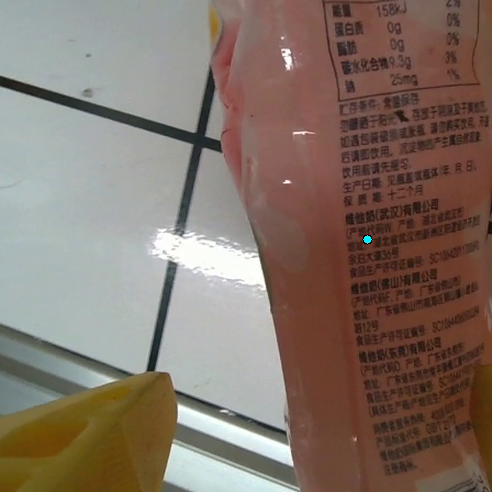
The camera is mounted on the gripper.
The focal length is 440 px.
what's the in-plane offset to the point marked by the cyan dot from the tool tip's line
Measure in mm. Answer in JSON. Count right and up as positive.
{"right_mm": 8, "up_mm": 34}

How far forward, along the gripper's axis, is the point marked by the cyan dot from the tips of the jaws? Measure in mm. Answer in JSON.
{"answer_mm": 5}

